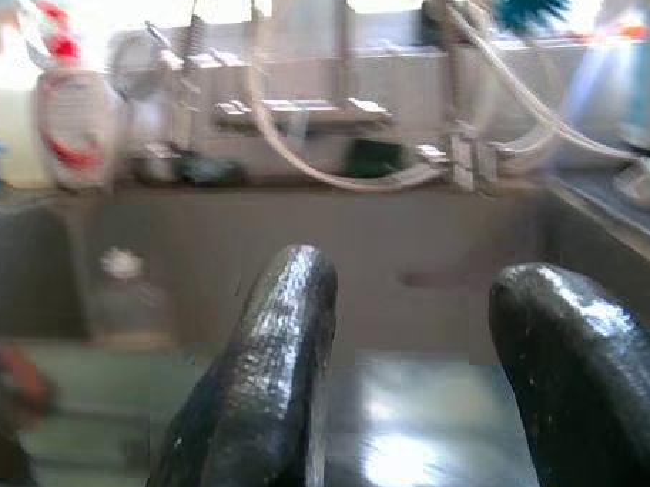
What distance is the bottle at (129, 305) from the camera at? About 579 millimetres.
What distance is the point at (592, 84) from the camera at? About 549 millimetres.
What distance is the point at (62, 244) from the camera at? About 626 millimetres.
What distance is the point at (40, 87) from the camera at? About 618 millimetres.
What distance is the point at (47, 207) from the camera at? About 607 millimetres.
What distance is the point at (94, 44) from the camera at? About 640 millimetres.
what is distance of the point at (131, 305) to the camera About 579 millimetres.
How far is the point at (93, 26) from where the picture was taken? About 644 millimetres.
